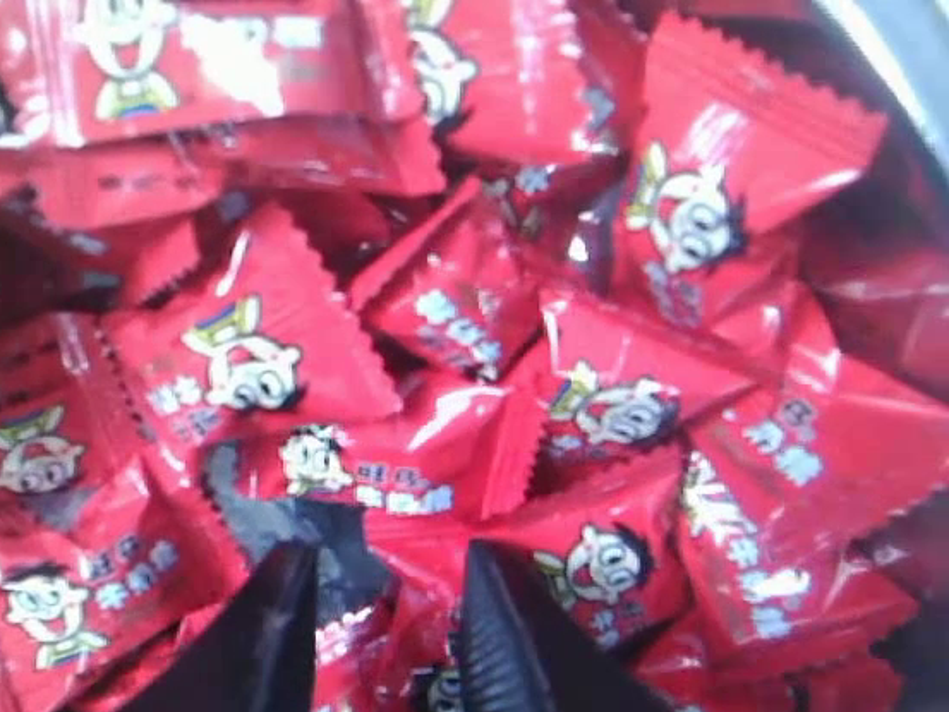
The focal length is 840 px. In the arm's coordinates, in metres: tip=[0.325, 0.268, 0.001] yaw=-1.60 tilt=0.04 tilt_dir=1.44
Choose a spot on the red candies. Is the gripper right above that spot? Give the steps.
Red candies: pixel (261, 368)
Spot straight below the gripper: (393, 589)
Gap right in the picture ~ -0.017 m
Gap up in the picture ~ 0.036 m
Picture right, in the arm's axes = (cos(yaw), sin(yaw)) = (cos(-1.60), sin(-1.60)) = (-0.029, -1.000)
Picture up, in the arm's axes = (-sin(yaw), cos(yaw)) = (1.000, -0.029)
Move = gap right * picture right + gap up * picture up = -0.017 * (-0.029, -1.000) + 0.036 * (1.000, -0.029) = (0.036, 0.016) m
New position = tip + move = (0.325, 0.268) + (0.036, 0.016) = (0.361, 0.284) m
Distance to move = sqrt(0.036**2 + 0.016**2) = 0.039 m
Lined up (within 0.02 m)? 0.039 >= 0.02, so no
